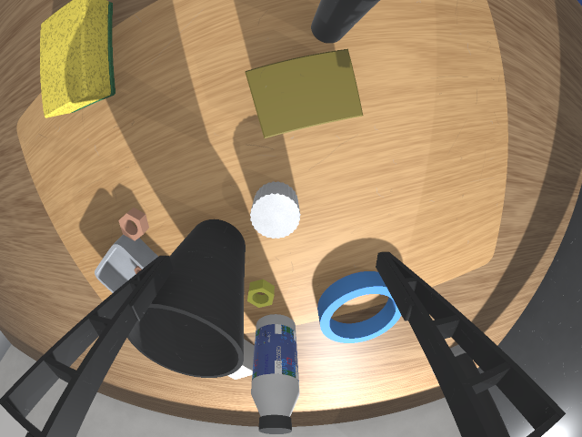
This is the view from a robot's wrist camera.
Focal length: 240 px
Operator: Who is nearer to the camera, the cup at pixel (202,298) or the surface at (115,169)? Use a full sentence.
Robot: Between the cup at pixel (202,298) and the surface at (115,169), the one closer to the camera is the cup at pixel (202,298).
Operator: Who is nearer to the camera, the block at pixel (305,92) or the cap at pixel (275,210)? Use a full sentence.
Robot: Between the block at pixel (305,92) and the cap at pixel (275,210), the one closer to the camera is the block.
Operator: Who is nearer to the camera, the bottle at pixel (275,373) or the cylinder at pixel (338,17)? Use a full sentence.
Robot: Between the bottle at pixel (275,373) and the cylinder at pixel (338,17), the one closer to the camera is the cylinder.
Operator: Who is nearer to the camera, the surface at (429,59) or the nut at pixel (258,298)? Use a full sentence.
Robot: Between the surface at (429,59) and the nut at pixel (258,298), the one closer to the camera is the surface at (429,59).
